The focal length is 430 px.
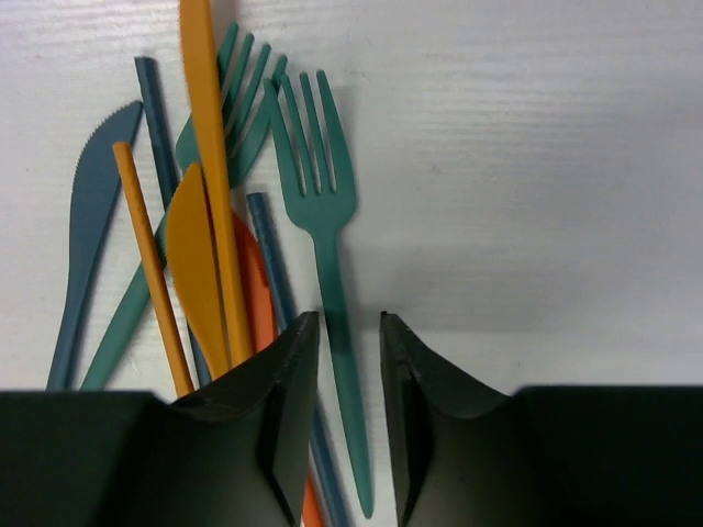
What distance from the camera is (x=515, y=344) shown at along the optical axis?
15.6cm

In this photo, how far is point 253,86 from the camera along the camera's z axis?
0.12 metres

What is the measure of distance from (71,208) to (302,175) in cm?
7.8

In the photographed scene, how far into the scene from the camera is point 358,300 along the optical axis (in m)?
0.15

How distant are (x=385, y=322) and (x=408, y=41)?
8.2cm

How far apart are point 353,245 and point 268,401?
78 mm

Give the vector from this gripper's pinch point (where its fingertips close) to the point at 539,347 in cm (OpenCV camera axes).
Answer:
(7.0, 1.0, 0.7)

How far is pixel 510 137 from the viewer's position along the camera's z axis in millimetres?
130

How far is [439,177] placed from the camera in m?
0.14

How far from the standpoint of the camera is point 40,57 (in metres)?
0.13

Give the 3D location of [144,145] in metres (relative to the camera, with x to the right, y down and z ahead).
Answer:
(-0.064, -0.036, 0.134)

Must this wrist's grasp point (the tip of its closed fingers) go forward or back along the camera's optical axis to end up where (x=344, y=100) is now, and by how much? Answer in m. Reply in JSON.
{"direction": "back", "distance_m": 0.021}

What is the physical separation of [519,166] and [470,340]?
6.3cm

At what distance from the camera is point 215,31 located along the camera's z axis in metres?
0.12

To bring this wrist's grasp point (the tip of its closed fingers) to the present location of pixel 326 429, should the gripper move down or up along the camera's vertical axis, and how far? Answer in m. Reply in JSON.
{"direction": "down", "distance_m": 0.046}

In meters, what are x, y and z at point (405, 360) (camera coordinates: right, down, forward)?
(0.013, 0.022, 0.097)

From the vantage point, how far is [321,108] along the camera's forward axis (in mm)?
129

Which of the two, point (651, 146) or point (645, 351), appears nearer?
point (651, 146)

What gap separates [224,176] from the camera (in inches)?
5.06

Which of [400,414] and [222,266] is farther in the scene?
[222,266]

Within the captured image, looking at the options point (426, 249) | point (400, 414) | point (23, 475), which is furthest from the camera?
point (426, 249)

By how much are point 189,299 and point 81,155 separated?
0.06 metres

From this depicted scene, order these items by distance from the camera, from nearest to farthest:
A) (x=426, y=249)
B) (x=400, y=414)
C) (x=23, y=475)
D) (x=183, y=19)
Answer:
(x=23, y=475)
(x=400, y=414)
(x=183, y=19)
(x=426, y=249)

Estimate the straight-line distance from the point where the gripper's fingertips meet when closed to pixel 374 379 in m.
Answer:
0.03

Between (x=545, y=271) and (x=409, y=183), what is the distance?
56 mm

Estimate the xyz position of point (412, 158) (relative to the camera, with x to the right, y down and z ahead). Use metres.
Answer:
(0.020, -0.032, 0.133)
